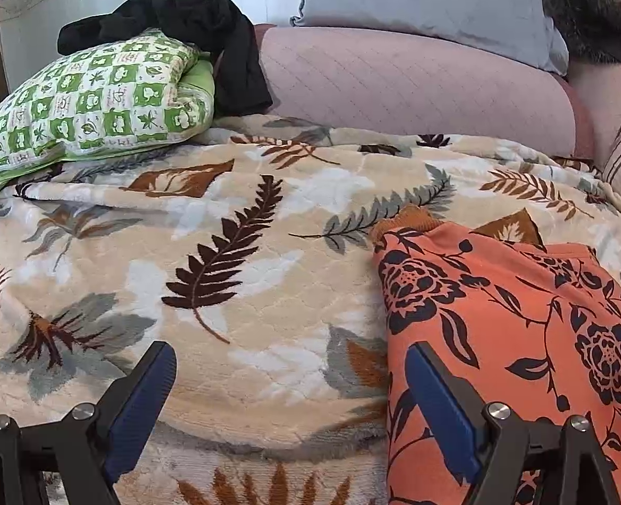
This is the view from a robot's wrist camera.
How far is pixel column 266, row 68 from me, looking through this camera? 47.1 cm.
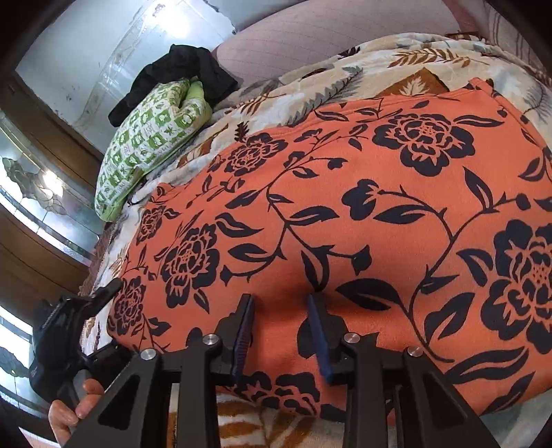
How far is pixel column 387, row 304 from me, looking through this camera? 8.9 cm.
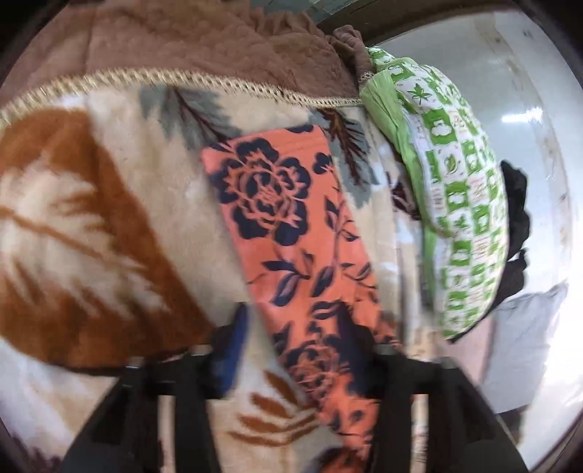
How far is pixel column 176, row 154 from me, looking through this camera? 9.5 cm.
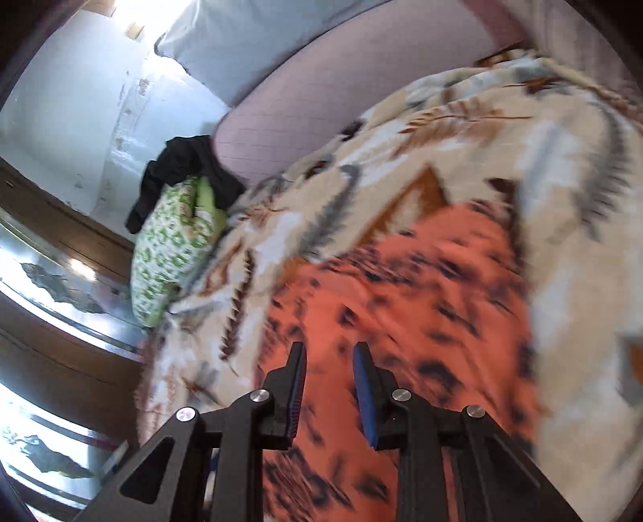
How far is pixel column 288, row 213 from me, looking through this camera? 41.6 cm.
